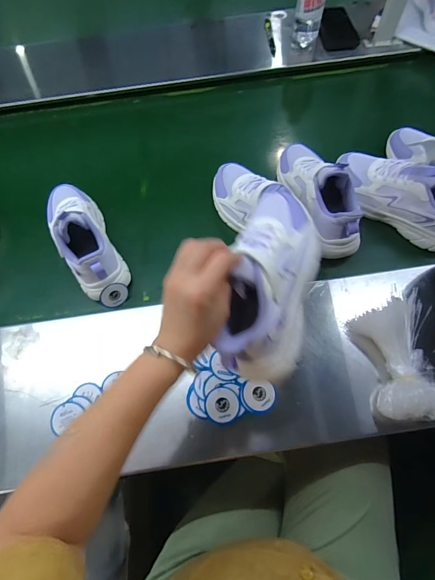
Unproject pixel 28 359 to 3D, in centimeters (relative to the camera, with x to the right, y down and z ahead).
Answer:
(-29.5, 10.9, 50.3)

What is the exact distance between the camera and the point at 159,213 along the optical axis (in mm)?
649

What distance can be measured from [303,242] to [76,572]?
383mm

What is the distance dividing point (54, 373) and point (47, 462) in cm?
22.5

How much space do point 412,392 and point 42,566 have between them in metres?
0.411

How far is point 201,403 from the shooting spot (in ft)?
1.465

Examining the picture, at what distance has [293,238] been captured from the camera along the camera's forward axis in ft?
1.287

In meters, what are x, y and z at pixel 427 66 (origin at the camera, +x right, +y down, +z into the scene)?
(0.500, -0.532, 0.767)

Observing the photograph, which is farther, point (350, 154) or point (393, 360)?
point (350, 154)

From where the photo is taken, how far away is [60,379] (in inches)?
19.05

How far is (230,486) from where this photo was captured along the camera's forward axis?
0.578m

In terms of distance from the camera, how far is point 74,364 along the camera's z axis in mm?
493

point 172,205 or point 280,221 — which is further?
point 172,205

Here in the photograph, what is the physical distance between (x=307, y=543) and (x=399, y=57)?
100.3 cm

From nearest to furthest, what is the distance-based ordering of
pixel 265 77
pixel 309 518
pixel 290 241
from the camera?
pixel 290 241 → pixel 309 518 → pixel 265 77

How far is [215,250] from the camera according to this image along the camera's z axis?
0.978 ft

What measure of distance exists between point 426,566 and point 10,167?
146.7 centimetres

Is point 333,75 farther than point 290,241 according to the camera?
Yes

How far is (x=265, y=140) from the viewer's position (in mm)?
695

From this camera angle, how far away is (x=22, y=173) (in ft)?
2.311

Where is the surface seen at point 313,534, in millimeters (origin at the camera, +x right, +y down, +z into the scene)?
(141, 358, 473)

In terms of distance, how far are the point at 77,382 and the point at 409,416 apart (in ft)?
1.494

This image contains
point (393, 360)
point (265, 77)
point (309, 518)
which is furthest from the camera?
point (265, 77)
